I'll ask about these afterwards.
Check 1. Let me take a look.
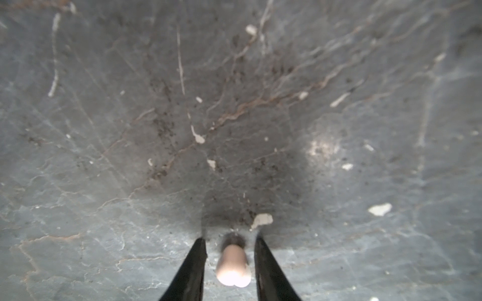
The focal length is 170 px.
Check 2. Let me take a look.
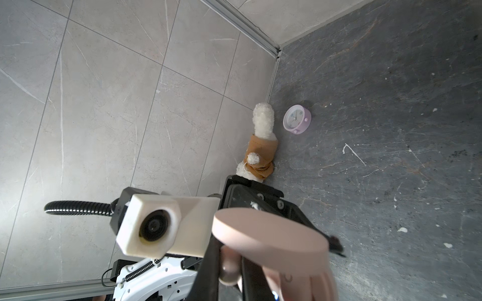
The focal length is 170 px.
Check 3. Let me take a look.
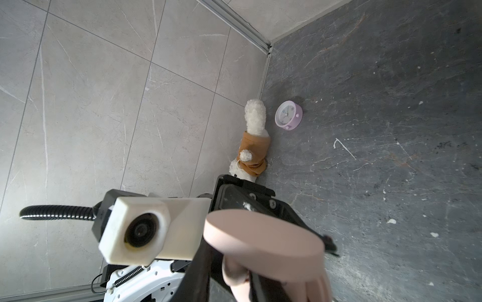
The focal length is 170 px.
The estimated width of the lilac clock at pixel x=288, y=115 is 9.1 cm.
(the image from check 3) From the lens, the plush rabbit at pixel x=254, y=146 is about 56.7 cm away.
